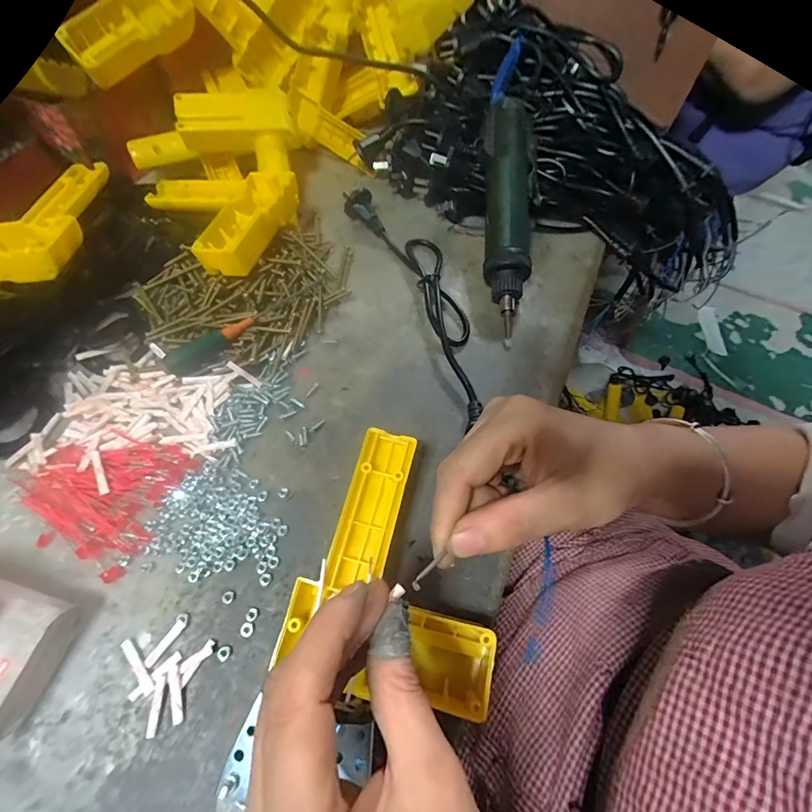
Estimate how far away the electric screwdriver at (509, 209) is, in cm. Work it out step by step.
Edges: (507, 51), (507, 347)
Physical size across the view: about 28.2 cm
Size in the image = 347 - 51 = 296 px
Focal length: about 400 px
Distance from the camera = focal length * physical size / size in the image = 400 * 28.2 / 296 = 38.1 cm
